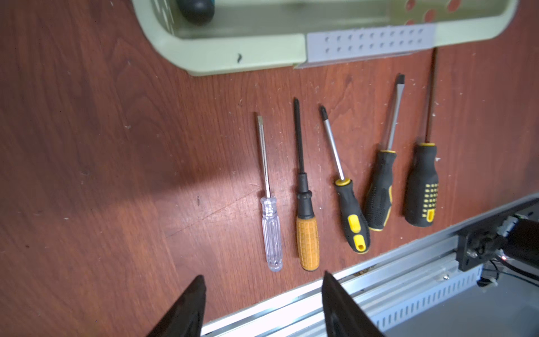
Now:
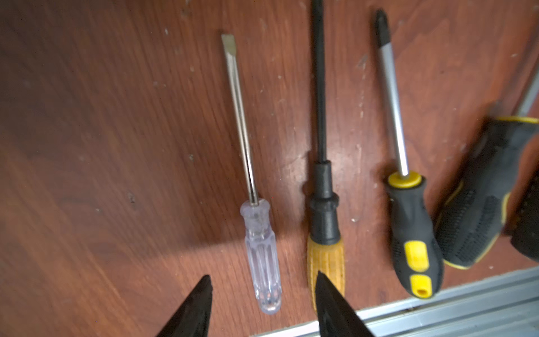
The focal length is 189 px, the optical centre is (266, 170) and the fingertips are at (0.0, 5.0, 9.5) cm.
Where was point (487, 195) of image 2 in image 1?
[382, 188]
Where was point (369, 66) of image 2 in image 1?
[320, 127]
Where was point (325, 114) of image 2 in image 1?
[302, 149]
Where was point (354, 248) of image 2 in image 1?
[322, 227]
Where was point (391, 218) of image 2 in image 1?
[340, 205]
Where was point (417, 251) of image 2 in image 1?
[354, 220]
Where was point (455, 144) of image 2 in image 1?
[365, 163]
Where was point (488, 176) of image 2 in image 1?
[380, 178]
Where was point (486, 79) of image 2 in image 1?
[372, 133]
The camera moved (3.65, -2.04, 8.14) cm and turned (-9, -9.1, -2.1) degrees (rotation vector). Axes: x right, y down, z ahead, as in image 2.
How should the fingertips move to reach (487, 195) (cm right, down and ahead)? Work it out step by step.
Same point in image 1: (382, 188)
Lens distortion: small
Corrected for the turn = (382, 188) rotated by (9, 9.1, 2.1) degrees = (427, 164)
Parallax in x = 427 − 487 = -60 px
Pixels from centre = 427 − 266 = 161 px
Depth = (focal length × move right − pixels from centre × move ahead) / parallax = (189 × 3.65 − 161 × 8.14) / (-60) = (689.85 − 1310.54) / (-60) = -620.69 / (-60) = 10.3 cm
Right of the camera ≈ 12.1 cm
Down from the camera ≈ 1.2 cm
Offset = (right, down, depth) − fingertips = (12.1, 1.2, 10.3) − (0.0, 5.0, 9.5) = (12.1, -3.8, 0.8) cm
Between the fingers? no
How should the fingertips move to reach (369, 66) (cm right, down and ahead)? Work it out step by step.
Same point in image 1: (320, 127)
Lens distortion: small
Corrected for the turn = (320, 127) rotated by (9, 9.1, 2.1) degrees = (361, 93)
Parallax in y = 93 − 66 = 27 px
Pixels from centre = 93 − 170 = -77 px
Depth = (focal length × move down − pixels from centre × move ahead) / parallax = (189 × (-2.04) − (-77) × 8.14) / 27 = (-385.56 − (-626.78)) / 27 = 241.22 / 27 = 8.9 cm
Right of the camera ≈ 4.9 cm
Down from the camera ≈ -4.6 cm
Offset = (right, down, depth) − fingertips = (4.9, -4.6, 8.9) − (0.0, 5.0, 9.5) = (4.9, -9.6, -0.6) cm
Between the fingers? no
